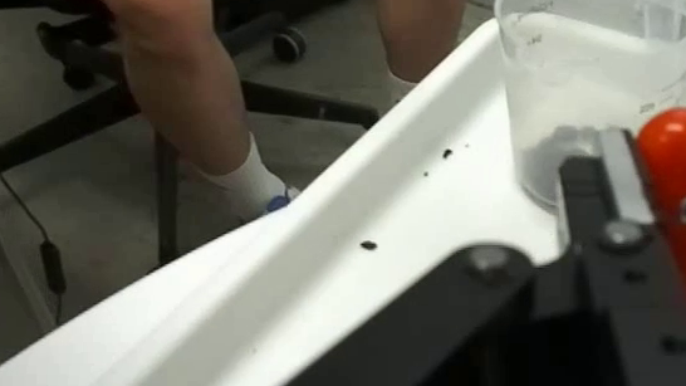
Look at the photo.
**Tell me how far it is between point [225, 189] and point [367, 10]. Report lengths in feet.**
2.6 feet.

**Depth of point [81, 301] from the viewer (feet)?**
4.4 feet.

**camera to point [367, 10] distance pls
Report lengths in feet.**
6.2 feet.

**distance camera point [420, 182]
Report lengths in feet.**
1.3 feet.

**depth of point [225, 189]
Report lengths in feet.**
4.0 feet.

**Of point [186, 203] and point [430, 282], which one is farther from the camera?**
Point [186, 203].

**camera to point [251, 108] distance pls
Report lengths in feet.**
4.9 feet.

